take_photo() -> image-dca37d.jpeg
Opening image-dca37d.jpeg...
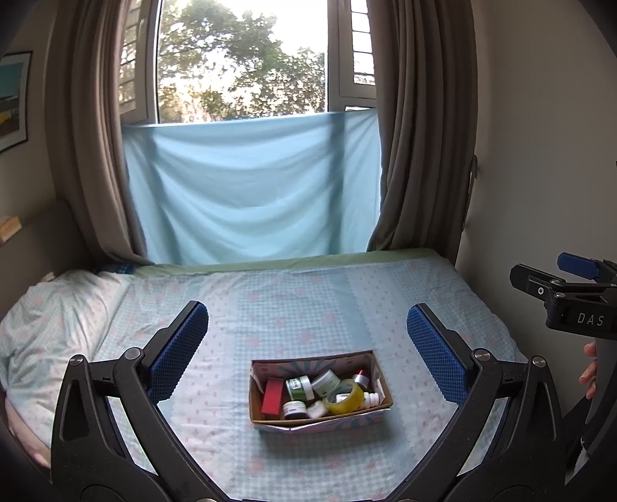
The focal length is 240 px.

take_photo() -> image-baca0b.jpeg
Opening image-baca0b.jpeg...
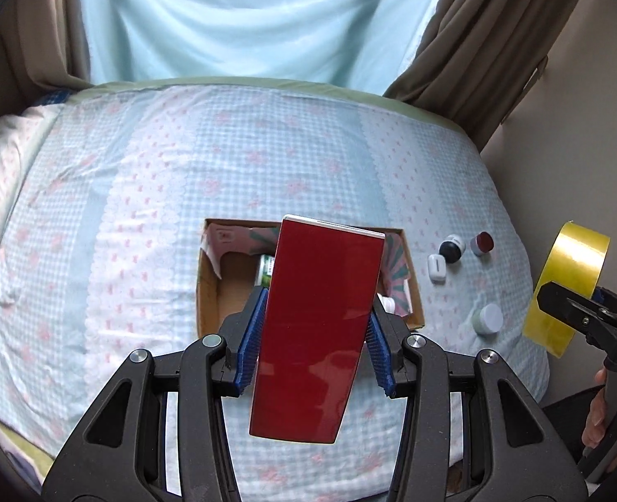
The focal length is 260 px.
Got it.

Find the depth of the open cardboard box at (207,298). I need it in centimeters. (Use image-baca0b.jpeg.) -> 32.8 centimetres.
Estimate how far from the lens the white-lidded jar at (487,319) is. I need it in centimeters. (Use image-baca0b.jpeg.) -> 44.2 centimetres.
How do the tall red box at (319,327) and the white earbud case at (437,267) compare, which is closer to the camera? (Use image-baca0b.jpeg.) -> The tall red box.
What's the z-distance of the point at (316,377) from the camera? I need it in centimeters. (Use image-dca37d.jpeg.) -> 55.5 centimetres.
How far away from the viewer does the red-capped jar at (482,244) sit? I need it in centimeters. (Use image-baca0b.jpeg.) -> 52.6 centimetres.
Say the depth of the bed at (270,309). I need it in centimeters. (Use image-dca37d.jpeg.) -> 80.5 centimetres.
